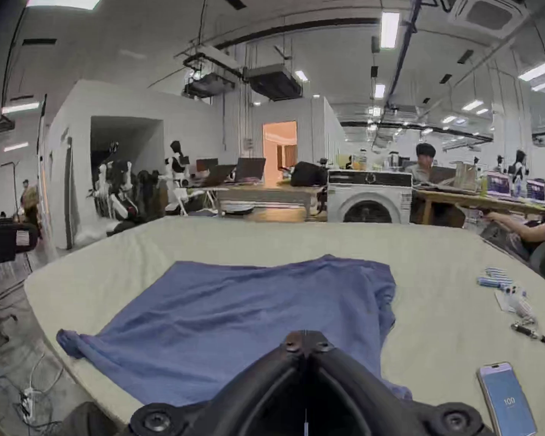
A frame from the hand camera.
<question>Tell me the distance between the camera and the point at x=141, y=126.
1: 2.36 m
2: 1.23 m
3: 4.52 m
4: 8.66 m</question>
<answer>3: 4.52 m</answer>
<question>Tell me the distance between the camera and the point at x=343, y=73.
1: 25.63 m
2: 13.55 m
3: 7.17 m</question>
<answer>3: 7.17 m</answer>
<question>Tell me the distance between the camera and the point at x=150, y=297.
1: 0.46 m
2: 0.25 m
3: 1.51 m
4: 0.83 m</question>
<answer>1: 0.46 m</answer>
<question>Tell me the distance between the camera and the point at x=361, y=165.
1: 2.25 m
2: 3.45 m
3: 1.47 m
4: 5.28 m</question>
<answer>3: 1.47 m</answer>
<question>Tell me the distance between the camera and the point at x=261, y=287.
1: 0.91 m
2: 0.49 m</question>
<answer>2: 0.49 m</answer>
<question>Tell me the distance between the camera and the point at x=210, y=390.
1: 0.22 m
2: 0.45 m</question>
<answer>1: 0.22 m</answer>
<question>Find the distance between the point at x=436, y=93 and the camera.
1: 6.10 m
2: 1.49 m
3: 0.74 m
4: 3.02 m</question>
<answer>1: 6.10 m</answer>
